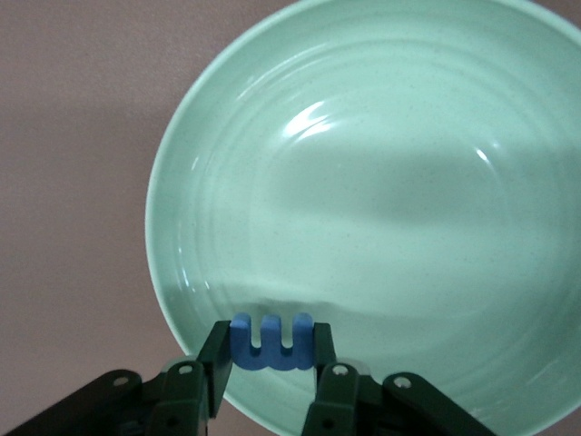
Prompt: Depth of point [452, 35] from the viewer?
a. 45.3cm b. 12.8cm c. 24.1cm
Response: b

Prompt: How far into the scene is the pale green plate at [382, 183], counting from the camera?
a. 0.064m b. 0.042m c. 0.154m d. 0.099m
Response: c

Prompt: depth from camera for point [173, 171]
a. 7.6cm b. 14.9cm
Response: b

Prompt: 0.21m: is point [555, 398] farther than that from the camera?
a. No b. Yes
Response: a

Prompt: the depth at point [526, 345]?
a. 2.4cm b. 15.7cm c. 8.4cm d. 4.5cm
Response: b

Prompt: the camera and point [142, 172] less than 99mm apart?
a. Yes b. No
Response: b

